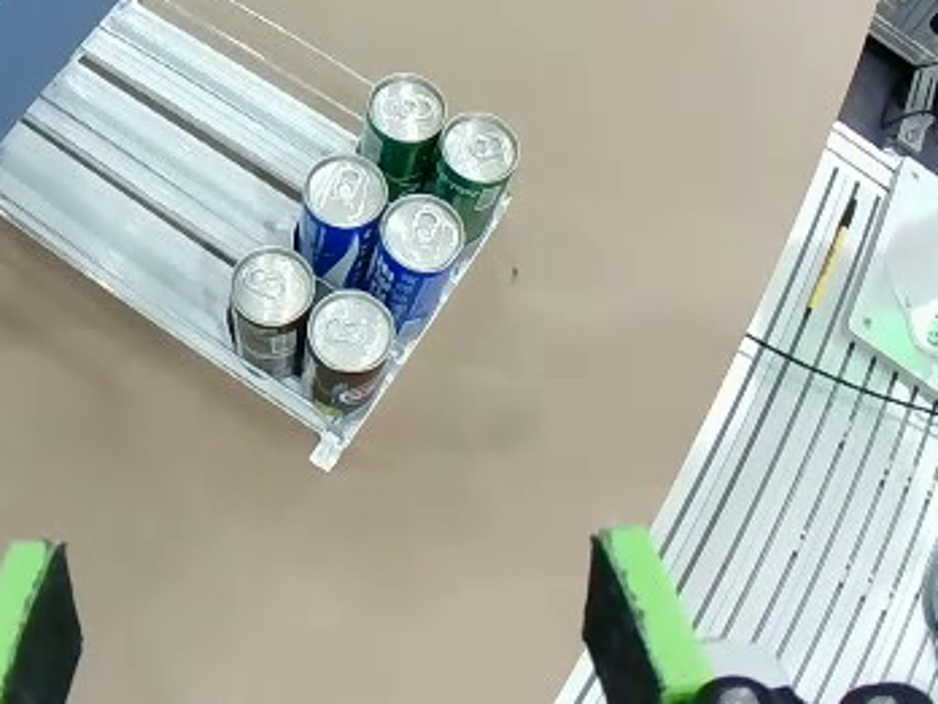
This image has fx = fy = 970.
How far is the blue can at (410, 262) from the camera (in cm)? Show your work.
True size ≈ 4.7 cm
Opposite edges: (378, 247), (449, 280)
Size in pixels = √((449 - 378)² + (280 - 247)²) = 78 px
Distance = focal length · true size / size in pixels = 970 · 4.7 / 78 = 58.4 cm
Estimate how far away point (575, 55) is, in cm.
82.2
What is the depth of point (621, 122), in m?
0.80
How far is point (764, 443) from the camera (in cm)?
83.4
